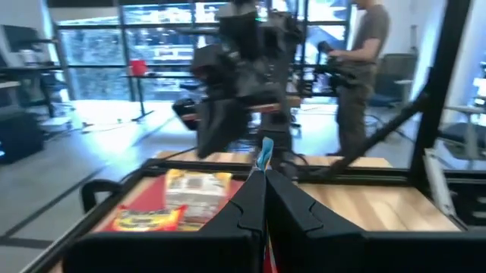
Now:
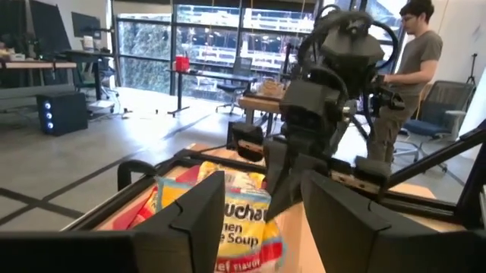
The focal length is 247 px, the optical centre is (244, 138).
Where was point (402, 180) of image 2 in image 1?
[358, 156]
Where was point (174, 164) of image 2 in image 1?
[141, 176]
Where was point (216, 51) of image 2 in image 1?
[173, 49]
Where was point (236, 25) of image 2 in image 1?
[189, 20]
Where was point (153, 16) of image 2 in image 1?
[99, 20]
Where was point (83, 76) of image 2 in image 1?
[30, 94]
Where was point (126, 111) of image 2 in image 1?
[85, 124]
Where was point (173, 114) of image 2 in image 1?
[137, 120]
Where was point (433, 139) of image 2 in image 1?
[388, 109]
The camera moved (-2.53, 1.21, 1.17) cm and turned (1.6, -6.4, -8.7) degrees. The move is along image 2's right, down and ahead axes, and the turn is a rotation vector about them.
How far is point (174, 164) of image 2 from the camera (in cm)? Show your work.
Match in image 1: (141, 176)
Lens distortion: small
Without the rotation = (141, 176) rotated by (-1.6, 6.4, 8.7) degrees = (167, 168)
Shift in x = 167 - 174 = -7 px, too small to triangulate
Depth by eye ~ 68.5 cm
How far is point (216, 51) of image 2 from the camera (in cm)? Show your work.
Match in image 1: (173, 49)
Lens distortion: small
Without the rotation = (173, 49) rotated by (-1.6, 6.4, 8.7) degrees = (216, 51)
Shift in x = 216 - 216 = 0 px, too small to triangulate
Depth by eye ~ 462.5 cm
